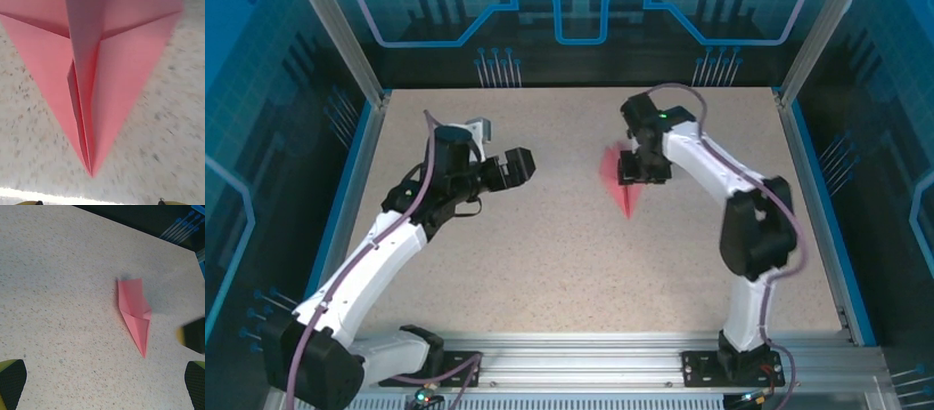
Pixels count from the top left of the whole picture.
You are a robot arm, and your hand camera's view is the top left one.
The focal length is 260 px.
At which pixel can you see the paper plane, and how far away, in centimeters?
(89, 55), 17.1 centimeters

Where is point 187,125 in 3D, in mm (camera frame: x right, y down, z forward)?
(63, 17, 195)

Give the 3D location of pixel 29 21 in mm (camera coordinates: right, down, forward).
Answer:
(-50, -55, 180)

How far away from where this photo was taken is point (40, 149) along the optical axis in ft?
0.68

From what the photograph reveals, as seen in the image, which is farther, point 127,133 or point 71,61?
point 127,133

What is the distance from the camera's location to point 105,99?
18.8 cm

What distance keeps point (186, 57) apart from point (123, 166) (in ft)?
0.31

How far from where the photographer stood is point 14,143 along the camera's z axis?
0.679 ft

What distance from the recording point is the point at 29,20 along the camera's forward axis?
180mm

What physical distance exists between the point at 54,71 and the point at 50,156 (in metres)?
0.07

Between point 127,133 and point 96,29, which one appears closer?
point 96,29

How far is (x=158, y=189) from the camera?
204mm

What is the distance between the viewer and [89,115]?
186 mm

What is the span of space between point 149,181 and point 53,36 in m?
0.13

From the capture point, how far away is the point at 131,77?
18.8 cm

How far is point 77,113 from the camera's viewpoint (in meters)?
0.18

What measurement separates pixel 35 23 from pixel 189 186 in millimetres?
167
